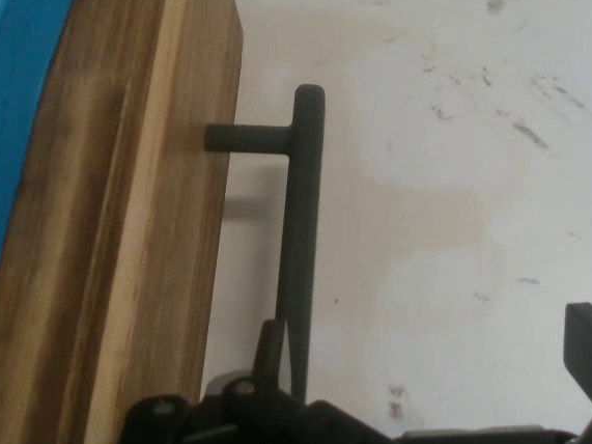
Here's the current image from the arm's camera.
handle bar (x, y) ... (x=299, y=247)
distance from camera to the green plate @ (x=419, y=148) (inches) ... no green plate visible
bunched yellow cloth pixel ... not visible
